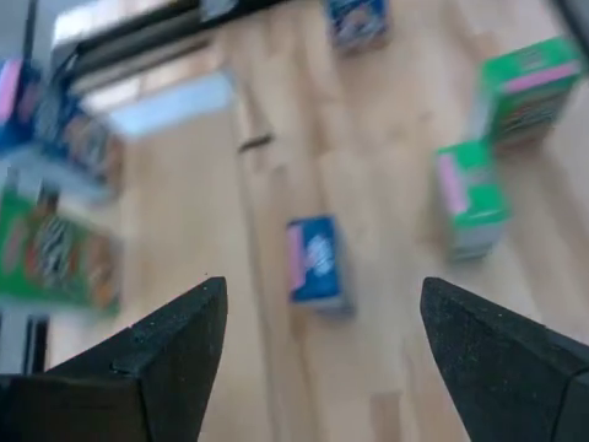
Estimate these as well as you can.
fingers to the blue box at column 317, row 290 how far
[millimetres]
214 mm
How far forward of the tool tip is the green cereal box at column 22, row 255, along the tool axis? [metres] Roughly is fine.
0.14 m
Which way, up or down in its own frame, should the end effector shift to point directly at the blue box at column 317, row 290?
Down
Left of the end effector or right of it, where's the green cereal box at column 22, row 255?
Left
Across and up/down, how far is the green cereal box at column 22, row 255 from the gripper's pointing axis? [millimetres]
Left by 188 mm and down by 54 mm
